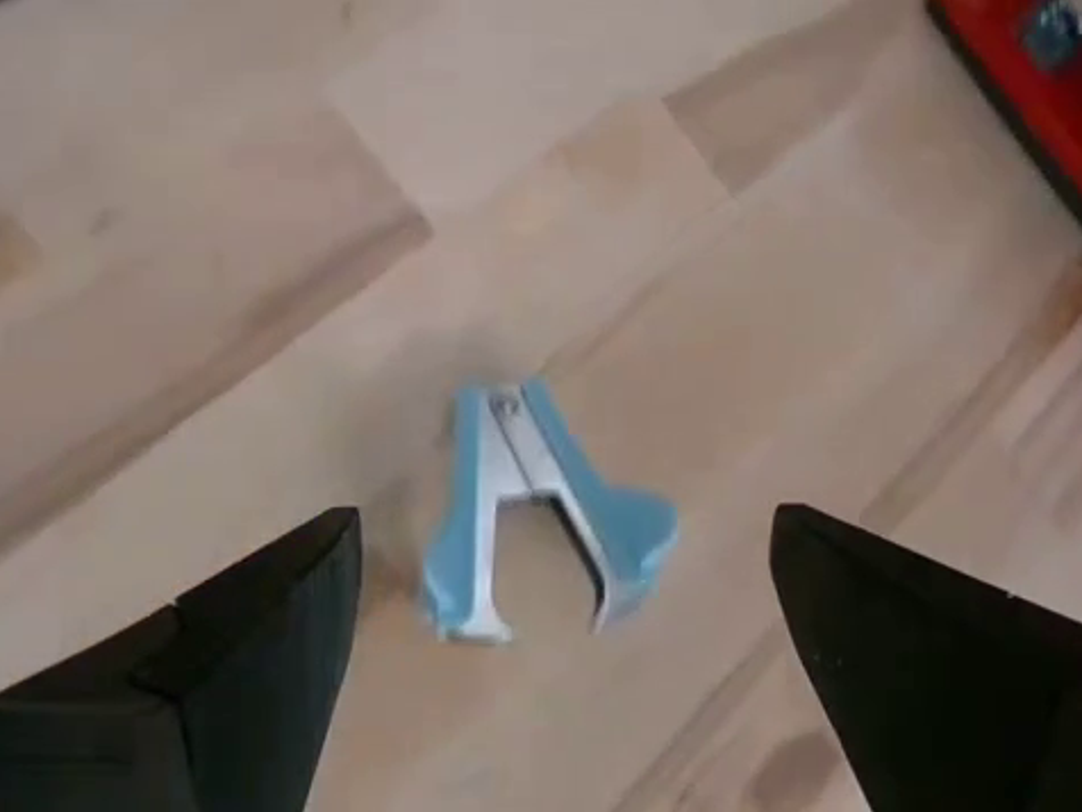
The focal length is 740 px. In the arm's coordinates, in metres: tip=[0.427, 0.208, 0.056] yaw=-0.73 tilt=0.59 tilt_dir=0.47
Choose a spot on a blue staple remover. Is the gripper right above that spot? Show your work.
Blue staple remover: pixel (523, 462)
Going straight down, the gripper lands at: (488, 539)
Error right in the image ≈ 0.004 m
Error up in the image ≈ 0.016 m
Image right, in the arm's axes = (cos(yaw), sin(yaw)) = (cos(-0.73), sin(-0.73)) = (0.745, -0.667)
Image up, in the arm's axes = (-sin(yaw), cos(yaw)) = (0.667, 0.745)
Move = error right × image right + error up × image up = 0.004 × (0.745, -0.667) + 0.016 × (0.667, 0.745) = (0.014, 0.009) m
Target = tip + move = (0.427, 0.208) + (0.014, 0.009) = (0.441, 0.217) m
Distance to move = √(0.014² + 0.009²) = 0.017 m
Lined up (within 0.02 m)? 0.017 < 0.02, so yes
